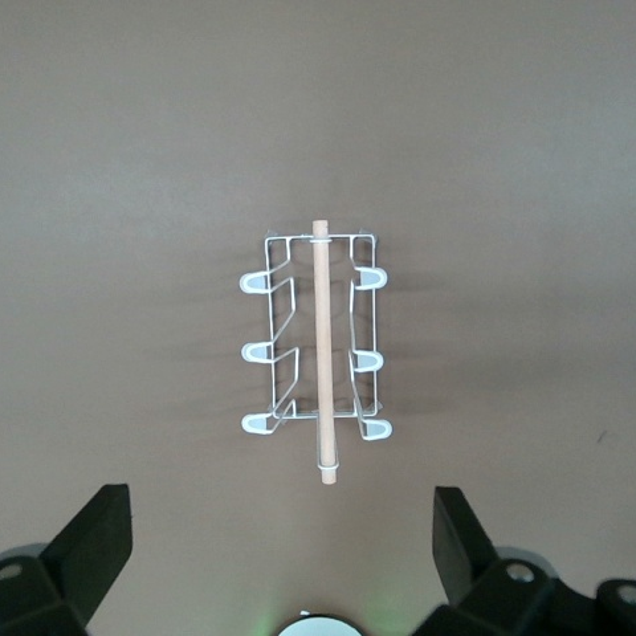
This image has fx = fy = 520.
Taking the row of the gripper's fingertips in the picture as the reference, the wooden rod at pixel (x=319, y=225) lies above it.
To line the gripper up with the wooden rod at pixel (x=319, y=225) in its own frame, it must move 12.3 centimeters up.
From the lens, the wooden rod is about 45.7 centimeters away.
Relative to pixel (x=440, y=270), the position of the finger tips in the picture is lower.
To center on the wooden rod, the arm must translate right.
